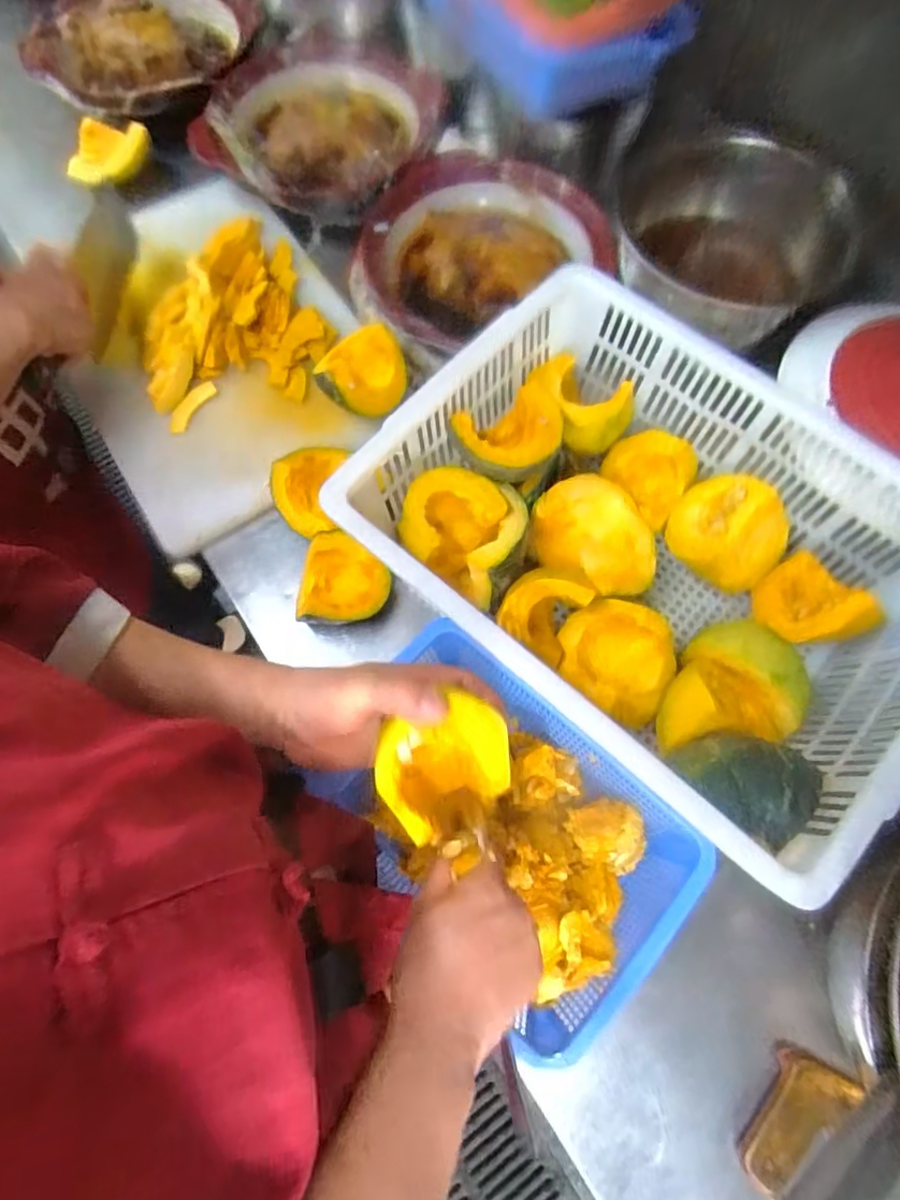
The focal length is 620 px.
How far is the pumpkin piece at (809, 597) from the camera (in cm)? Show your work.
Opposite edges: (773, 569), (871, 631)
Actual span ≈ 11.5 cm
Span in the image = √((871 − 773)² + (631 − 569)²) = 116 px
Depth = focal length × actual span / span in the image = 620 × 11.5 / 116 = 61.5 cm
